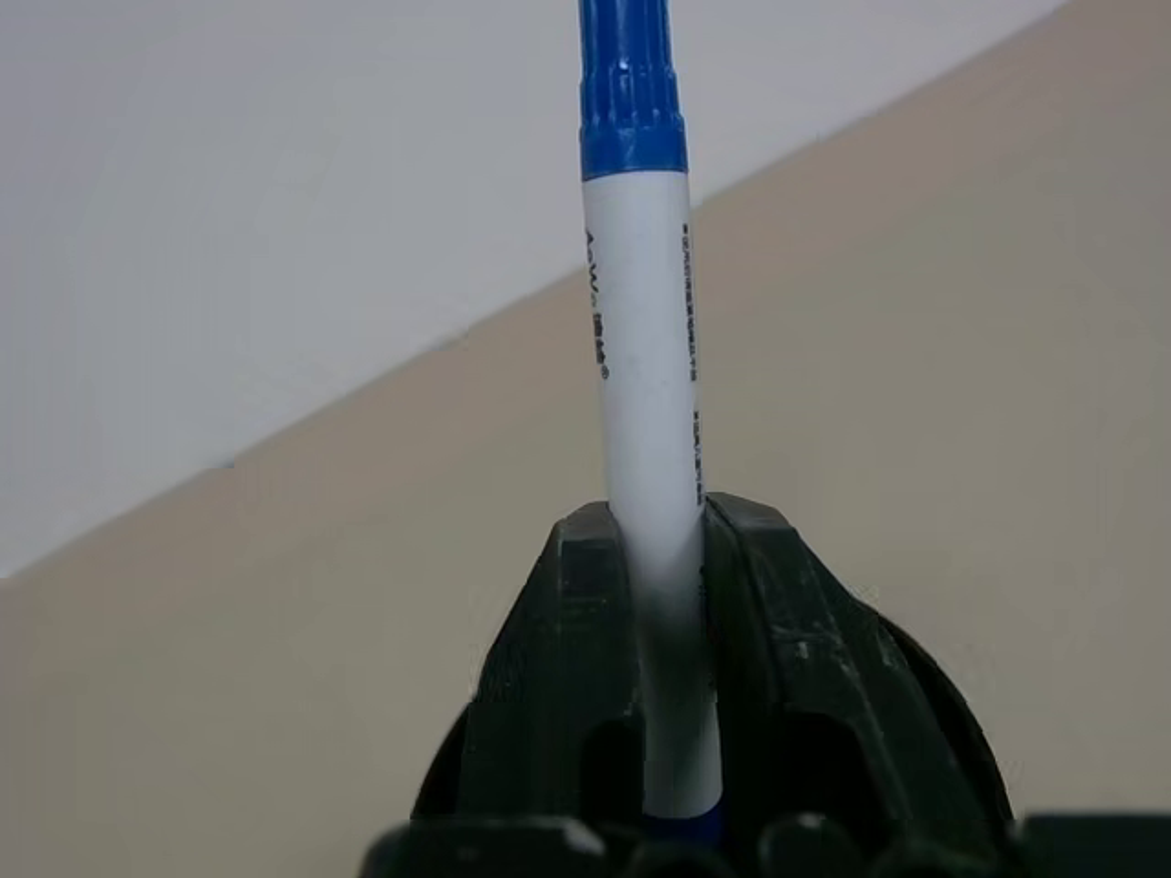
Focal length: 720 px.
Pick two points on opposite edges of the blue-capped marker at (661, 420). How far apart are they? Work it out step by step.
Real size: about 1.2 cm
Edge pixels: (604, 424), (697, 418)
Size in pixels = sqrt((697 - 604)^2 + (424 - 418)^2) = 93 px
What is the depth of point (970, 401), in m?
0.300
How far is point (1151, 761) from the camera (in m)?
0.179
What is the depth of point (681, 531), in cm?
8.9
